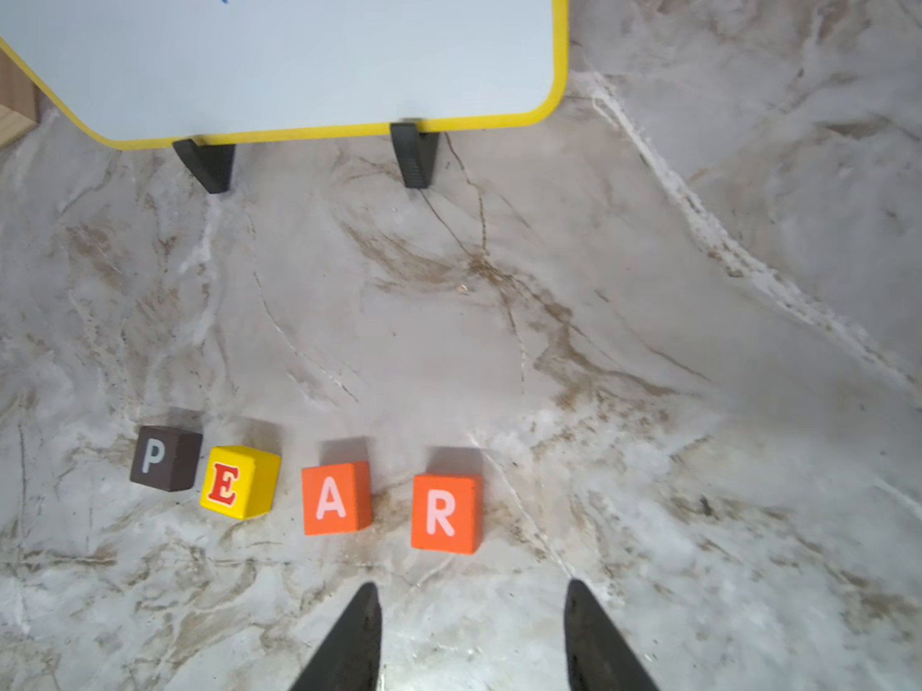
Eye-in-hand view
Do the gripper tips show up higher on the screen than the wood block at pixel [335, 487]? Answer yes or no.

no

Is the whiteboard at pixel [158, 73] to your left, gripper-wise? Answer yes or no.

yes

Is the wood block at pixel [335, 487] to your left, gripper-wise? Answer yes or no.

yes

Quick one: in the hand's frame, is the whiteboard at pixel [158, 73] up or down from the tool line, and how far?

up: 4.7 inches

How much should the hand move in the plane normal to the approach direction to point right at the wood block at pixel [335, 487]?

left: 2.6 inches, down: 1.9 inches

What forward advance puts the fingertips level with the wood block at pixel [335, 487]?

around 3.5 inches

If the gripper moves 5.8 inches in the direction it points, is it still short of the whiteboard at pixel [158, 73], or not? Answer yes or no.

yes

